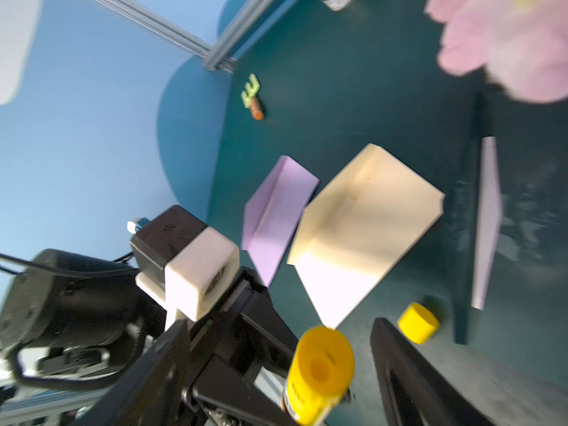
Check whether the dark green envelope at 464,221 lies right of the TCP. yes
In this wrist-cam shot, is the cream envelope at 364,228 on the left or the right side of the fingers? right
camera to the cream envelope at 364,228 distance pls
(Unit: millimetres) ~315 mm
tcp to the loose yellow cap at 418,328 along the approach axis, how far
(Unit: millimetres) ~92 mm
I'm aiming for the loose yellow cap at 418,328: left or right from here? right
